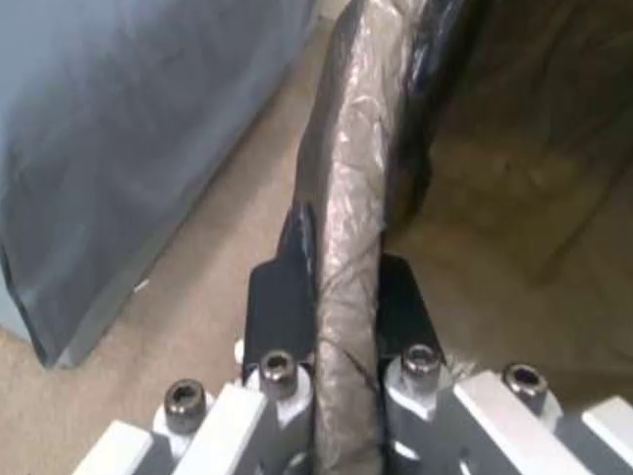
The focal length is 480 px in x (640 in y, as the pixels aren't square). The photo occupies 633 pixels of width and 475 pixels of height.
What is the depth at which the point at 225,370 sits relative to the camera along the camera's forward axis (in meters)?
0.60

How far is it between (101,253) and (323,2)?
2.586ft

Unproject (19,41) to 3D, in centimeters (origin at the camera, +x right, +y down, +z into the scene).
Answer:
(-25.9, -12.8, 40.2)

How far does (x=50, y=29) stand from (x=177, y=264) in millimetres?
314

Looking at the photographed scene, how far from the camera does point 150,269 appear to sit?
2.189 feet

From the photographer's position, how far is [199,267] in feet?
2.23

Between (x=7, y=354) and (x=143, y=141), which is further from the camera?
(x=7, y=354)

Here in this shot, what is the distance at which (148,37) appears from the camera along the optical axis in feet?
1.55

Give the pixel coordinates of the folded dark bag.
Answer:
[346, 200]

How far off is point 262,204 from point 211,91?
0.20m

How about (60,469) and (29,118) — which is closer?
(29,118)

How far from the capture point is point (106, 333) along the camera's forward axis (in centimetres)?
61.0

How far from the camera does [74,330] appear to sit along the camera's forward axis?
0.46 metres

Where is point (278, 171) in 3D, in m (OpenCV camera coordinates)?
(-0.065, -0.083, 0.813)

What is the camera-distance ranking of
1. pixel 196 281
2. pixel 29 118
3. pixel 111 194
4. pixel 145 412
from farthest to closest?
1. pixel 196 281
2. pixel 145 412
3. pixel 111 194
4. pixel 29 118

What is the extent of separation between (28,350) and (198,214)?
0.27 m

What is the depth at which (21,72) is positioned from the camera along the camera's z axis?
381 mm

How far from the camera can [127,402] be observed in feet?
1.83
